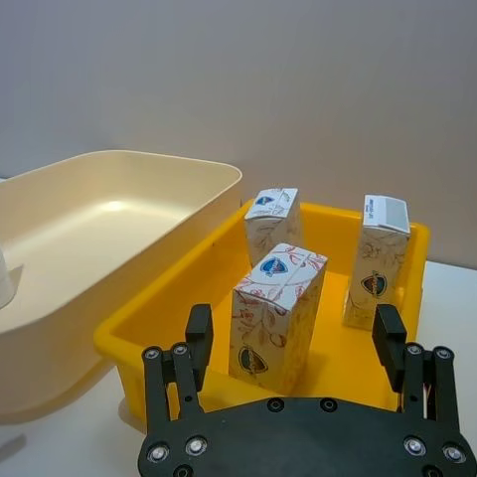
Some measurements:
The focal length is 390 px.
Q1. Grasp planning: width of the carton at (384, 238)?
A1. 3.2 centimetres

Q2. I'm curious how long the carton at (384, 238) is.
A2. 11.0 centimetres

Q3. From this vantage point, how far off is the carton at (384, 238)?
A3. 28.7 centimetres

